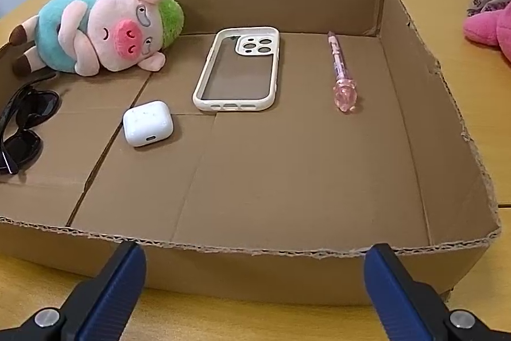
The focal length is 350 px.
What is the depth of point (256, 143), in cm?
28.4
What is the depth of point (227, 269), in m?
0.152
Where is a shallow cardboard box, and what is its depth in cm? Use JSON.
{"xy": [286, 269], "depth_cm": 14.3}
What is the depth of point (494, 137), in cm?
28.1
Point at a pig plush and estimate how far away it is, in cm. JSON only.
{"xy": [97, 34], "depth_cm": 34.0}
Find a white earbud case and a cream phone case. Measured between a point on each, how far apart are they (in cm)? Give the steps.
White earbud case: at (148, 124), depth ≈ 28.6 cm
Cream phone case: at (240, 77), depth ≈ 35.2 cm
Offset in the image plane ≈ 9.1 cm
Depth offset = 35.2 − 28.6 = 6.6 cm
Distance = √(offset in the image plane² + depth offset²) = √(9.1² + 6.6²) = 11.2 cm
